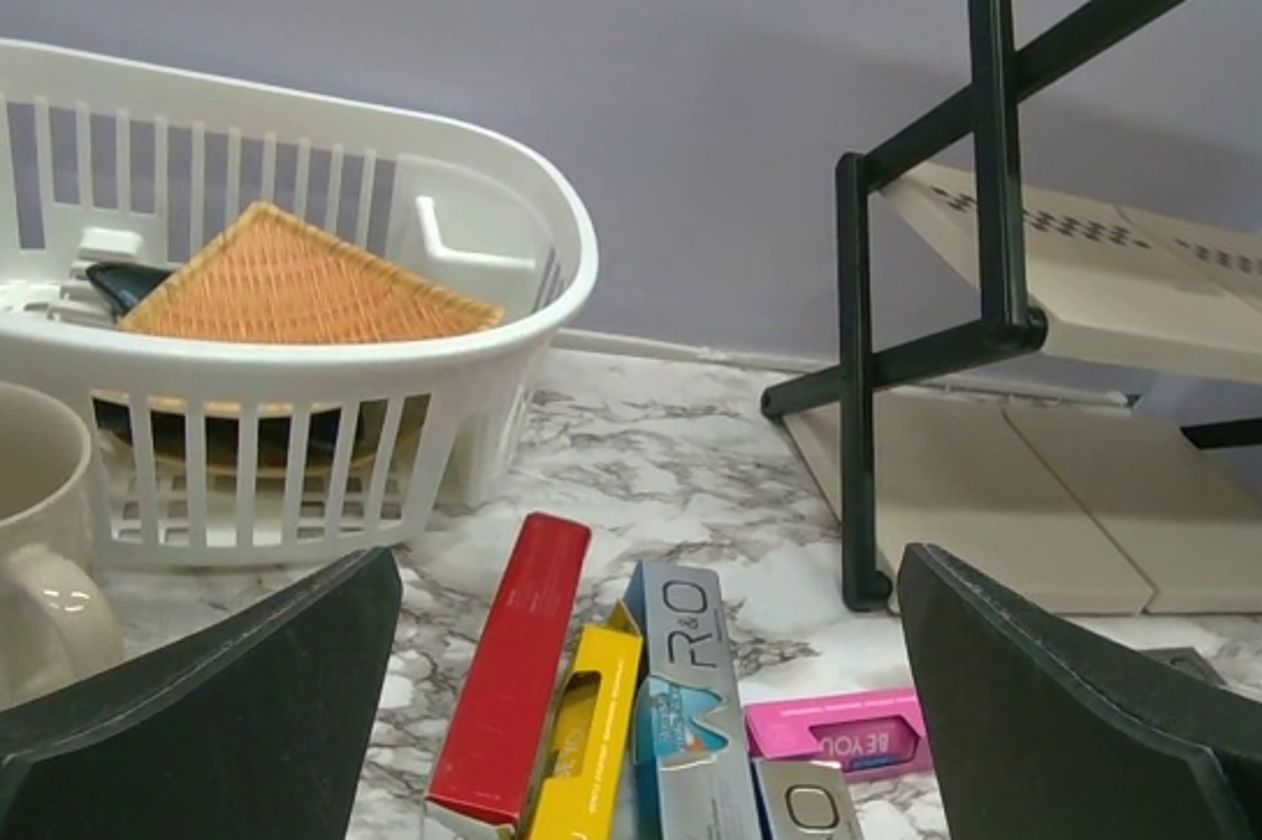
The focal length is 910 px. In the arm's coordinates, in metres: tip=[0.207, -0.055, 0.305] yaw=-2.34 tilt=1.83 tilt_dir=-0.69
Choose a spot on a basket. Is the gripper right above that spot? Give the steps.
Basket: pixel (249, 455)
Where the gripper would land: below the picture
Error right in the picture ~ -0.149 m
Error up in the picture ~ 0.233 m
Picture right, in the arm's axes = (cos(yaw), sin(yaw)) = (cos(-2.34), sin(-2.34)) = (-0.696, -0.718)
Picture up, in the arm's axes = (-sin(yaw), cos(yaw)) = (0.718, -0.696)
Move = error right * picture right + error up * picture up = -0.149 * (-0.696, -0.718) + 0.233 * (0.718, -0.696) = (0.271, -0.055) m
Target = tip + move = (0.207, -0.055) + (0.271, -0.055) = (0.478, -0.110) m
Distance to move = sqrt(0.271**2 + (-0.055)**2) = 0.277 m
Lined up (within 0.02 m)? 0.277 >= 0.02, so no
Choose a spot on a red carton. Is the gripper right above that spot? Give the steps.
Red carton: pixel (476, 808)
Where the gripper would land: below the picture
Error right in the picture ~ -0.010 m
Error up in the picture ~ 0.110 m
Picture right, in the arm's axes = (cos(yaw), sin(yaw)) = (cos(-2.34), sin(-2.34)) = (-0.696, -0.718)
Picture up, in the arm's axes = (-sin(yaw), cos(yaw)) = (0.718, -0.696)
Move = error right * picture right + error up * picture up = -0.010 * (-0.696, -0.718) + 0.110 * (0.718, -0.696) = (0.086, -0.069) m
Target = tip + move = (0.207, -0.055) + (0.086, -0.069) = (0.293, -0.124) m
Distance to move = sqrt(0.086**2 + (-0.069)**2) = 0.110 m
Lined up (within 0.02 m)? 0.110 >= 0.02, so no
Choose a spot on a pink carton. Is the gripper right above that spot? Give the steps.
Pink carton: pixel (873, 734)
Where the gripper would land: below the picture
Error right in the picture ~ 0.189 m
Error up in the picture ~ 0.202 m
Picture right, in the arm's axes = (cos(yaw), sin(yaw)) = (cos(-2.34), sin(-2.34)) = (-0.696, -0.718)
Picture up, in the arm's axes = (-sin(yaw), cos(yaw)) = (0.718, -0.696)
Move = error right * picture right + error up * picture up = 0.189 * (-0.696, -0.718) + 0.202 * (0.718, -0.696) = (0.013, -0.276) m
Target = tip + move = (0.207, -0.055) + (0.013, -0.276) = (0.220, -0.331) m
Distance to move = sqrt(0.013**2 + (-0.276)**2) = 0.276 m
Lined up (within 0.02 m)? 0.276 >= 0.02, so no
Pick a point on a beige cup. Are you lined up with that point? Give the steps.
Beige cup: pixel (22, 623)
Where the gripper would land: below the picture
Error right in the picture ~ -0.186 m
Error up in the picture ~ 0.119 m
Picture right, in the arm's axes = (cos(yaw), sin(yaw)) = (cos(-2.34), sin(-2.34)) = (-0.696, -0.718)
Picture up, in the arm's axes = (-sin(yaw), cos(yaw)) = (0.718, -0.696)
Move = error right * picture right + error up * picture up = -0.186 * (-0.696, -0.718) + 0.119 * (0.718, -0.696) = (0.215, 0.051) m
Target = tip + move = (0.207, -0.055) + (0.215, 0.051) = (0.422, -0.004) m
Distance to move = sqrt(0.215**2 + 0.051**2) = 0.221 m
Lined up (within 0.02 m)? 0.221 >= 0.02, so no
